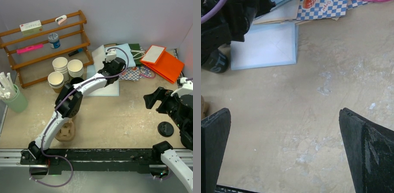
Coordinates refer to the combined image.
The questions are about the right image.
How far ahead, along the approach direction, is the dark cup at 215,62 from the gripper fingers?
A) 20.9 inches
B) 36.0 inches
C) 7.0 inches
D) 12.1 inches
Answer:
D) 12.1 inches
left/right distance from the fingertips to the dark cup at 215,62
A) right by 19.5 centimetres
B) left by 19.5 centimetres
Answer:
B) left by 19.5 centimetres
